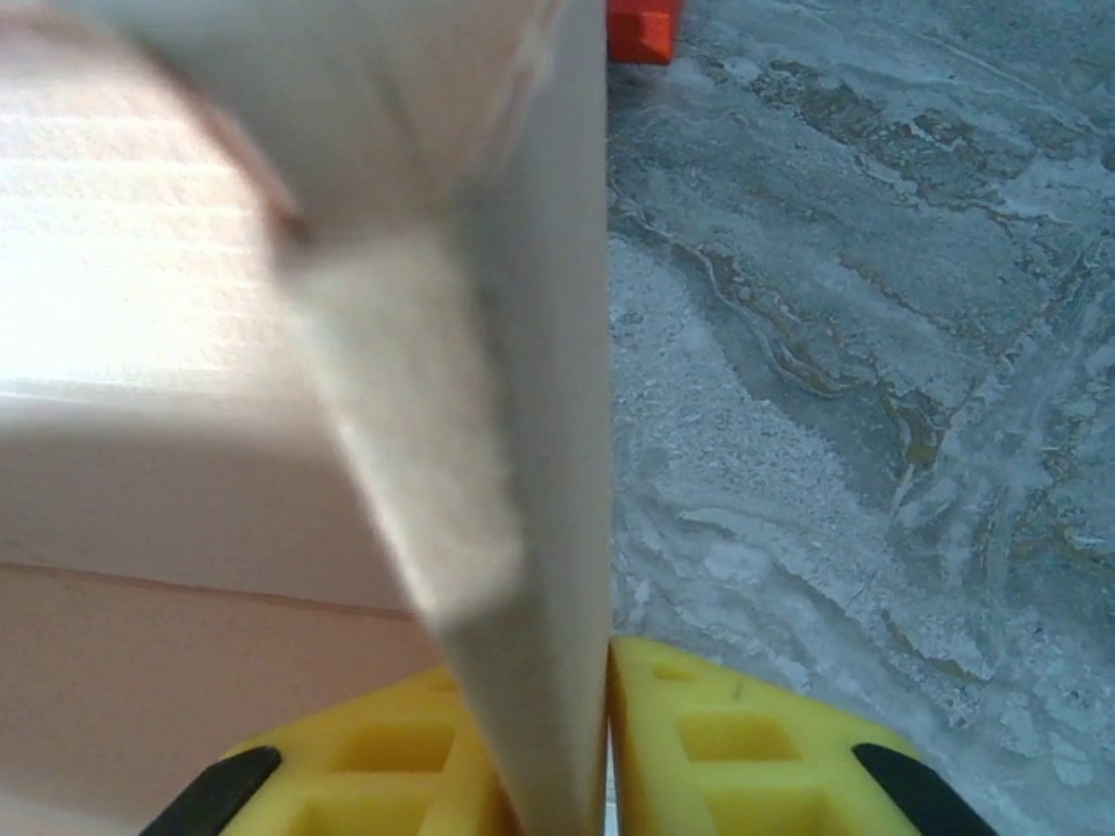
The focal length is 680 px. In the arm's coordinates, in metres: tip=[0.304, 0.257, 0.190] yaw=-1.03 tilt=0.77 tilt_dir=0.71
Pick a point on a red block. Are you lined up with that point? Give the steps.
Red block: at (640, 25)
Going straight down, the gripper lands at: (641, 651)
Gap right in the image: about 0.016 m
Gap up in the image: about 0.265 m
Image right, in the arm's axes = (cos(yaw), sin(yaw)) = (cos(-1.03), sin(-1.03)) = (0.515, -0.857)
Image up, in the arm's axes = (-sin(yaw), cos(yaw)) = (0.857, 0.515)
Move = gap right * image right + gap up * image up = 0.016 * (0.515, -0.857) + 0.265 * (0.857, 0.515) = (0.235, 0.123) m
New position = tip + move = (0.304, 0.257) + (0.235, 0.123) = (0.539, 0.380) m
Distance to move = sqrt(0.235^2 + 0.123^2) = 0.265 m
Lined up (within 0.02 m)? 0.265 >= 0.02, so no
